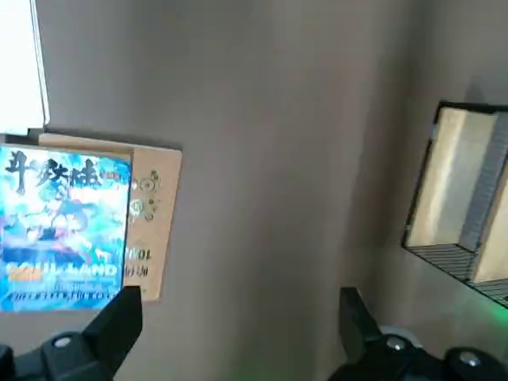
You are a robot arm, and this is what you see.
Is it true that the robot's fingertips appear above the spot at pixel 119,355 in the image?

Yes

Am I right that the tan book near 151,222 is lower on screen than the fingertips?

No

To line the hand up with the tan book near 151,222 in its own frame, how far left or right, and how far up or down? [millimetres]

Left by 152 mm, down by 45 mm

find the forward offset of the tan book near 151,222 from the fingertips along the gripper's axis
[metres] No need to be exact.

0.31 m

